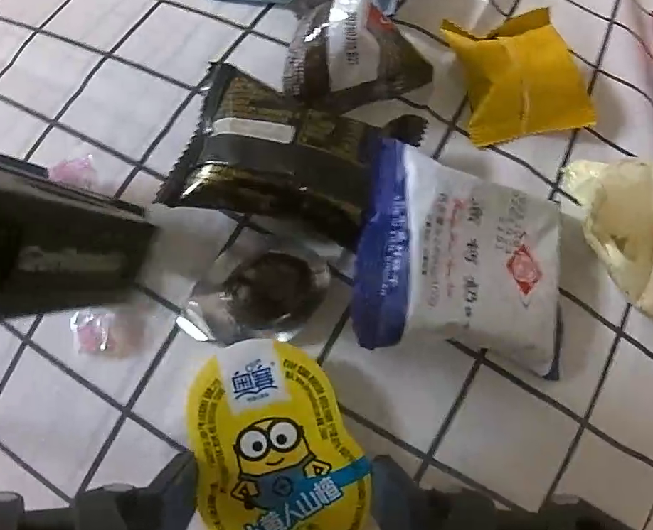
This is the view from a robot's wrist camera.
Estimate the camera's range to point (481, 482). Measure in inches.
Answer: 6.3 in
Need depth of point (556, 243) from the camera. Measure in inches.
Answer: 6.7 in
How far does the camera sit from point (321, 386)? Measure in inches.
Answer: 5.5 in
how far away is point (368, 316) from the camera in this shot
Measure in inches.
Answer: 6.0 in
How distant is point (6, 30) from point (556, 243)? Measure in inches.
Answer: 10.2 in
